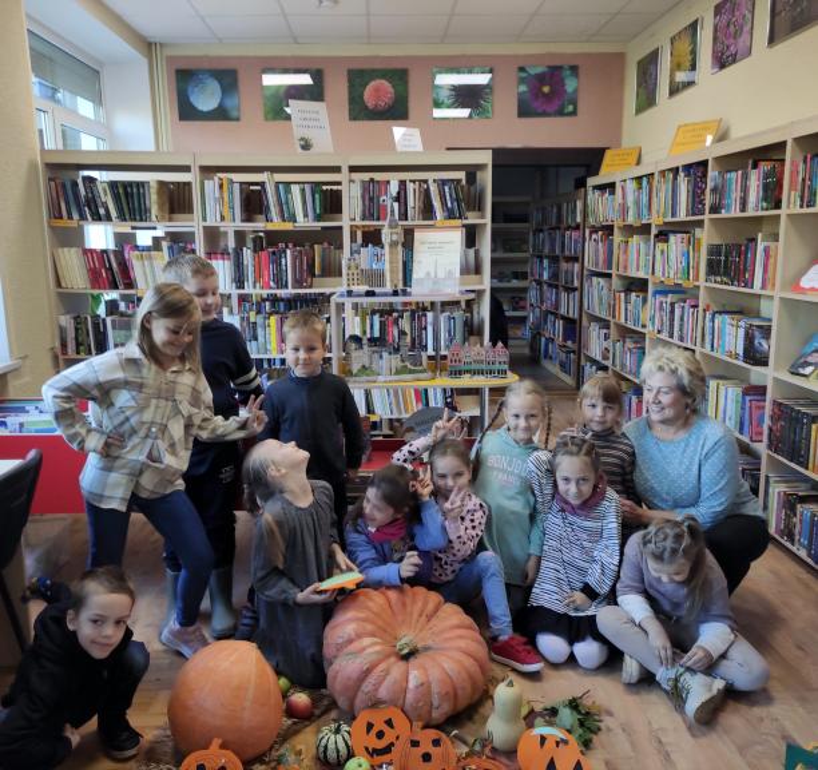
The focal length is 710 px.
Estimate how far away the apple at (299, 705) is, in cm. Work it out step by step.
Opposite edges: (285, 705), (313, 705)
Real size ≈ 8.6 cm
Size in the image = 313 - 285 = 28 px
Depth = focal length × real size / size in the image = 710 × 8.6 / 28 = 218.1 cm
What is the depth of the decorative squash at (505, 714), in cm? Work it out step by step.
Opposite edges: (515, 680), (499, 752)
Real size ≈ 20.2 cm
Size in the image = √((515 - 499)² + (752 - 680)²) = 74 px
Depth = focal length × real size / size in the image = 710 × 20.2 / 74 = 193.8 cm
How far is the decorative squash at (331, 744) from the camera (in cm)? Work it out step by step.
Opposite edges: (334, 721), (334, 768)
Real size ≈ 12.6 cm
Size in the image = 768 - 721 = 47 px
Depth = focal length × real size / size in the image = 710 × 12.6 / 47 = 190.3 cm
